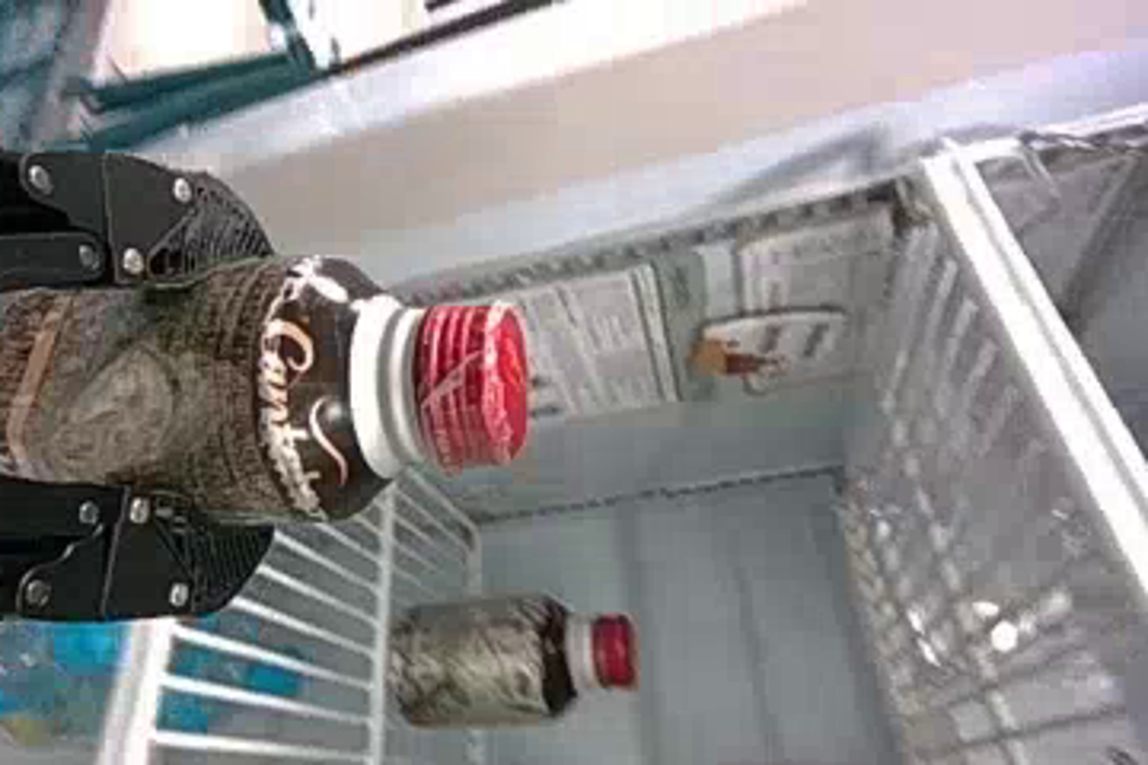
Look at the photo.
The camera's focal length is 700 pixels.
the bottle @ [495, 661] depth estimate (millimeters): 352
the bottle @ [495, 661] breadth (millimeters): 61
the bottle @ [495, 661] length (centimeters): 13
